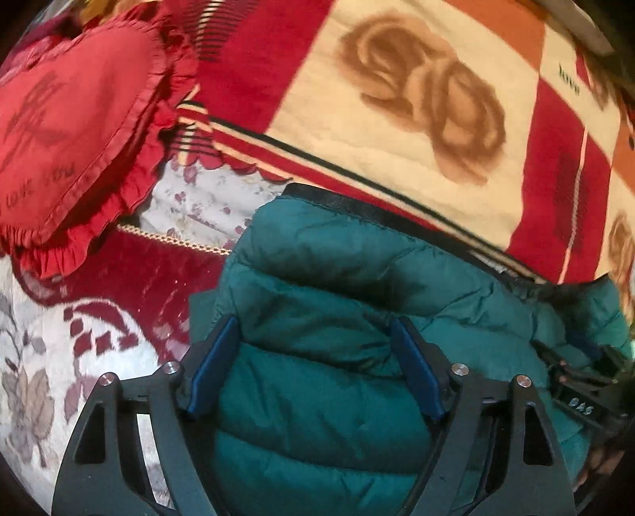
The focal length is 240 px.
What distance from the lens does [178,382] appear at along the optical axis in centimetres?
6.8

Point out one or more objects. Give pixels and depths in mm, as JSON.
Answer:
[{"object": "blanket", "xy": [397, 131], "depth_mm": 195}, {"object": "jacket", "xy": [337, 286], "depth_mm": 120}]

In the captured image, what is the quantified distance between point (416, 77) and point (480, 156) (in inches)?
4.07

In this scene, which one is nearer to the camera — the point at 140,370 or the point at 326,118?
the point at 140,370

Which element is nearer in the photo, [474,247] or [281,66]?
[281,66]

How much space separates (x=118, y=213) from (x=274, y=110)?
0.203m

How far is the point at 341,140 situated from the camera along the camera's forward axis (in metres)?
0.201

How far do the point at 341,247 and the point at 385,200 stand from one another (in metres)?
0.116

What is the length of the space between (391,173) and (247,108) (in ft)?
0.479

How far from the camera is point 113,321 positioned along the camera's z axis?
0.552ft

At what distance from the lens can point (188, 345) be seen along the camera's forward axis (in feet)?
0.539

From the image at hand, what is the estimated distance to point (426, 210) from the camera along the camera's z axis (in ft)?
0.665

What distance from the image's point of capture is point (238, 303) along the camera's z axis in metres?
0.115

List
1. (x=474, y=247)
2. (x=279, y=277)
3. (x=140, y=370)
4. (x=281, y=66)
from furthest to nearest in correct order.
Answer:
(x=474, y=247) > (x=281, y=66) > (x=140, y=370) > (x=279, y=277)

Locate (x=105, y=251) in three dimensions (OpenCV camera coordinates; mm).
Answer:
(-241, -11, 206)

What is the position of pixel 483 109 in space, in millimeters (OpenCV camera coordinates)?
(182, -162, 179)

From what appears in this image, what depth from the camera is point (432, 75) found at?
17.6cm

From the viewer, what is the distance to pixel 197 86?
0.207m
